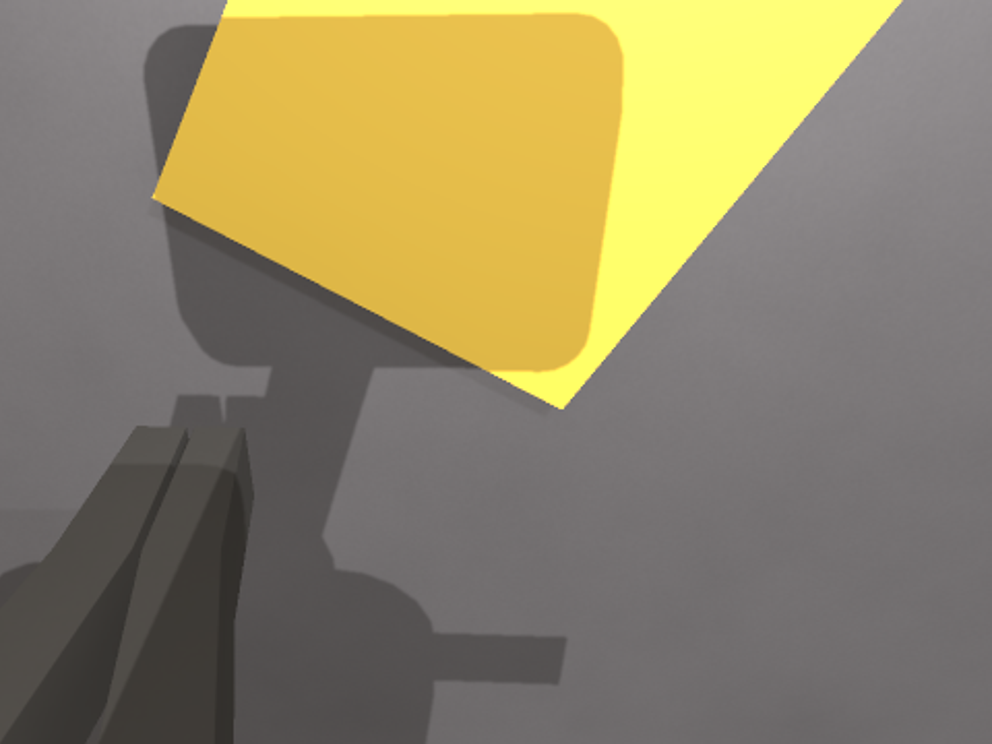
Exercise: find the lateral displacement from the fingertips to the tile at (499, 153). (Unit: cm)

4.3 cm to the right

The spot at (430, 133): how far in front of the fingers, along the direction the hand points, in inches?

0.7 in

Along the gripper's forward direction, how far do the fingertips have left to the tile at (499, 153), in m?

0.017 m

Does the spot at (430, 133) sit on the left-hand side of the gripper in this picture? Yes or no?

no

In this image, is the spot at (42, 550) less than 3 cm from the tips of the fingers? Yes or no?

no

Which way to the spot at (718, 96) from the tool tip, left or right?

right

